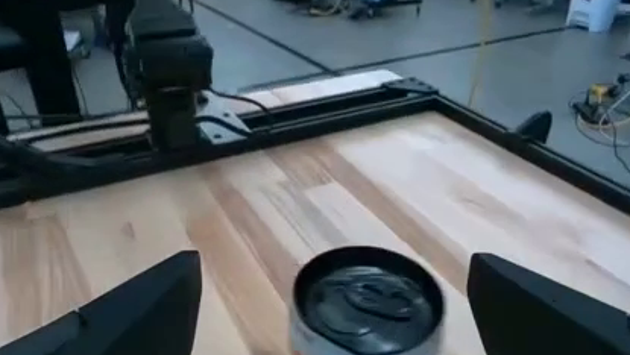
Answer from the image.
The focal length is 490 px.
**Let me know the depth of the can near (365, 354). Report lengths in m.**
It's roughly 0.153 m from the lens.

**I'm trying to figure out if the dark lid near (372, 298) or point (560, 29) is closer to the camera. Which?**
Pretty sure it's the dark lid near (372, 298).

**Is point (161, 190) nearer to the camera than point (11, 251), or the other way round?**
Point (11, 251) is in front.

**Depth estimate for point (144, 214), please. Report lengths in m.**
Maybe 0.483 m.

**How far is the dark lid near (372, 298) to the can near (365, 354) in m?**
About 0.022 m.

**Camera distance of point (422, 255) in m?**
It's 0.437 m away.

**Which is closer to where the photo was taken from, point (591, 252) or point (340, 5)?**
Point (591, 252) is closest.

